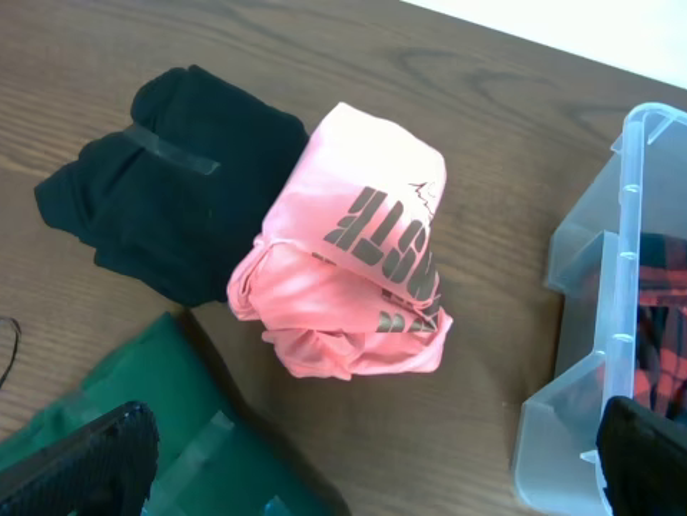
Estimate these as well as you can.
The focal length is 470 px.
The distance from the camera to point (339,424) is 311 millimeters.
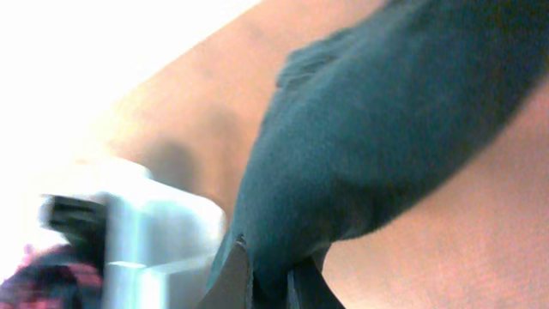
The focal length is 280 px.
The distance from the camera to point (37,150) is 645 millimeters.
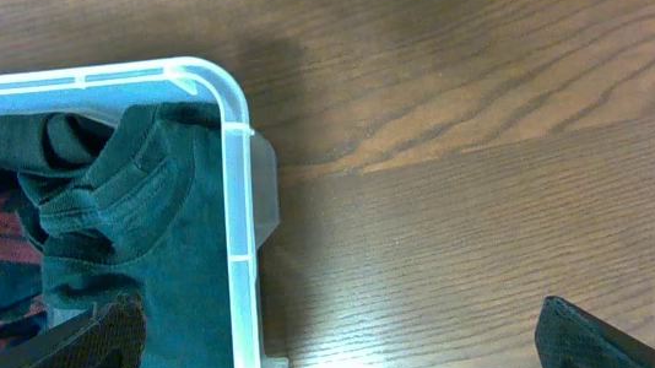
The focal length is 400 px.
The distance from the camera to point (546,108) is 288 millimeters.
